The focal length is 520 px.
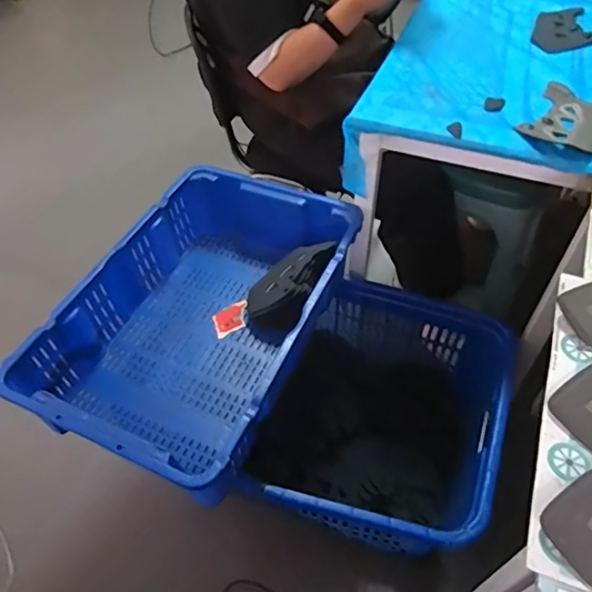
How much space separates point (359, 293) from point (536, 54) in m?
0.612

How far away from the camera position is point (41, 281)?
5.741ft

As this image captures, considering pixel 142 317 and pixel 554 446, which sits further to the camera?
pixel 142 317

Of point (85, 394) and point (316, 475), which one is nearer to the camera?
point (85, 394)

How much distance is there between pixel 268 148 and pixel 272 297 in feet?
1.770

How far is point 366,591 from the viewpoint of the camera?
43.50 inches

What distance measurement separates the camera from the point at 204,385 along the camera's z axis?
101.1 cm

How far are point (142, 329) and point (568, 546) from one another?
2.899 ft

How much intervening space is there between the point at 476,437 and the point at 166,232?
796 mm

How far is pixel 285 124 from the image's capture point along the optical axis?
1326mm

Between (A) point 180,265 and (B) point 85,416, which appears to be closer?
(B) point 85,416

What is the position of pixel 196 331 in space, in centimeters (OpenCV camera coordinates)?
(-21.3, 7.6, 109.8)

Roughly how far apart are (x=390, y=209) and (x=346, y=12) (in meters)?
0.476

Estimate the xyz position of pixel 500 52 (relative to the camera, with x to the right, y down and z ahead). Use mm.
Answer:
(420, -500, 1098)

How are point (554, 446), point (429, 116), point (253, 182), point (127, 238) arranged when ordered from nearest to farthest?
1. point (554, 446)
2. point (429, 116)
3. point (127, 238)
4. point (253, 182)

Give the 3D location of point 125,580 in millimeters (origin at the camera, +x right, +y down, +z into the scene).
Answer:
(-374, 626, 1099)

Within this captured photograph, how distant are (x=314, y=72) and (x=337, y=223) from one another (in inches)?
14.69

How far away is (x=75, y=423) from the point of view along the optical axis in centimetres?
79.9

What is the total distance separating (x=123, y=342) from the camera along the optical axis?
109.0 centimetres

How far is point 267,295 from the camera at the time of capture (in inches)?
42.11

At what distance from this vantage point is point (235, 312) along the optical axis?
1124 millimetres

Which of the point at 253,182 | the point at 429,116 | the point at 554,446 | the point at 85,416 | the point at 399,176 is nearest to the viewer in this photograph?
the point at 554,446

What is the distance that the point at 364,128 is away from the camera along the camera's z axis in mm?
975
